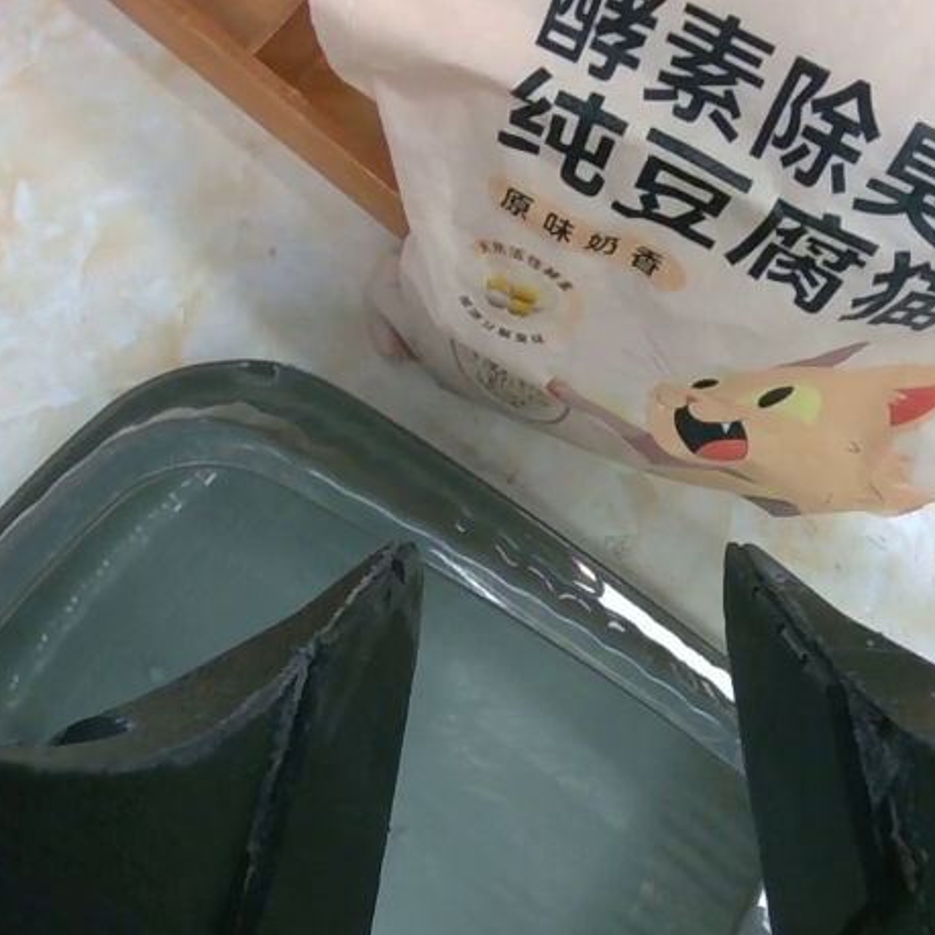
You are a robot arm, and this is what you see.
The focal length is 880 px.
<question>If you kept only the pixel columns with index above width / 2, would the part of the printed peach bag located at [793, 261] still be visible?</question>
<answer>yes</answer>
<question>Which image direction, right or left, takes a centred tool away from the printed peach bag located at [793, 261]?</question>
<answer>left</answer>
